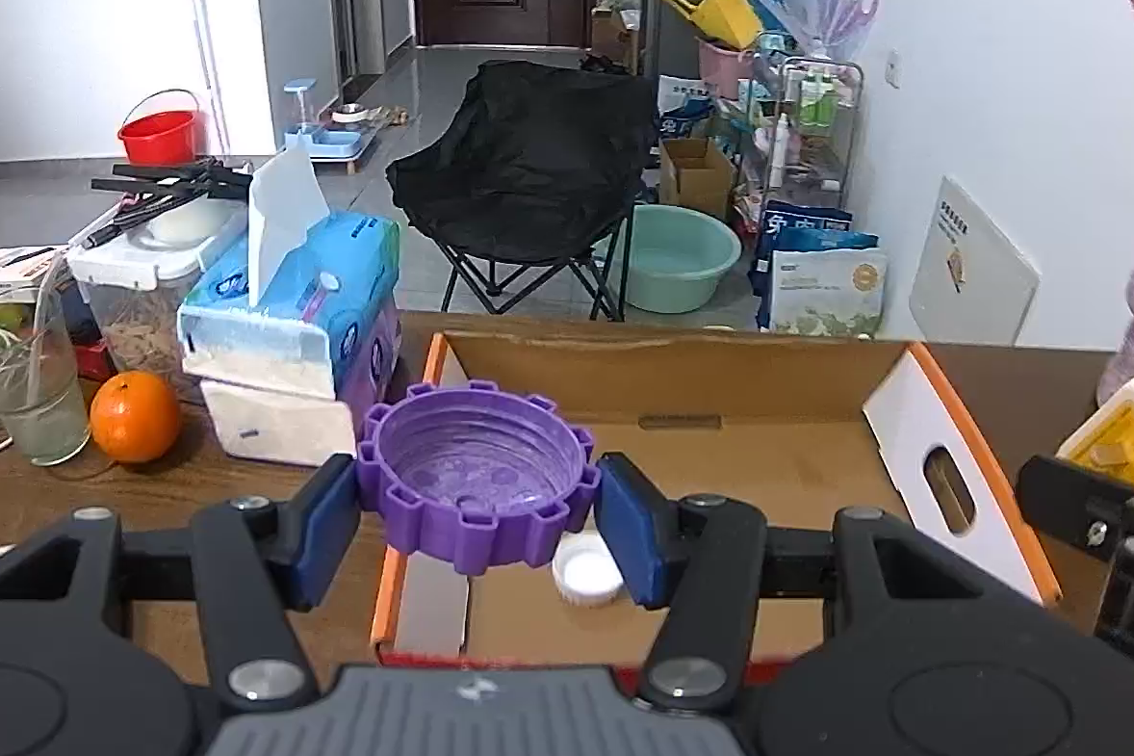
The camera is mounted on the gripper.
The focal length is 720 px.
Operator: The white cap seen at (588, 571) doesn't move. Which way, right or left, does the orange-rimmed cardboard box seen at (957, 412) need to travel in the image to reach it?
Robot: Left.
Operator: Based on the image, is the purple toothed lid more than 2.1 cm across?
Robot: Yes.
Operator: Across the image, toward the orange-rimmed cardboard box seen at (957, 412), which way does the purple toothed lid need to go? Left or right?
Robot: Right.
